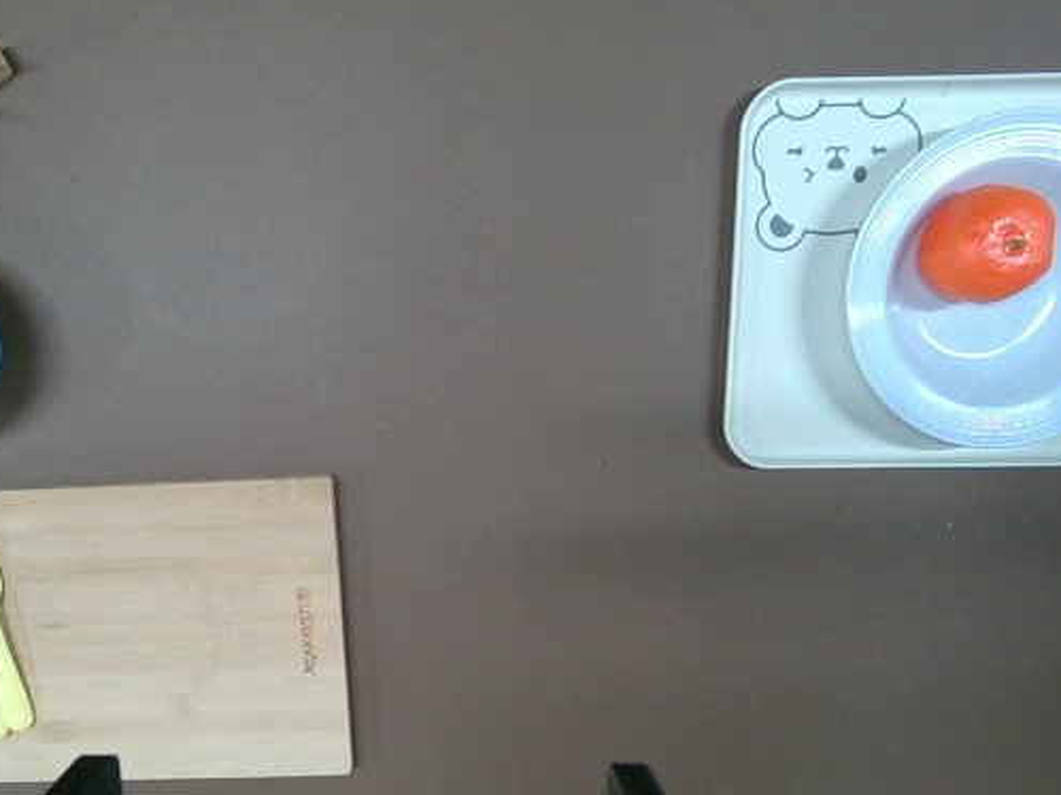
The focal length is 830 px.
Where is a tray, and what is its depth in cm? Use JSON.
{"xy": [804, 409], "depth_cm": 59.6}
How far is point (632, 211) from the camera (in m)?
0.578
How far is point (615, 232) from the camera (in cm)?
58.1
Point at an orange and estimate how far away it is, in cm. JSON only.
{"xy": [985, 249], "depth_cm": 52.3}
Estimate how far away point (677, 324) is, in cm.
59.2
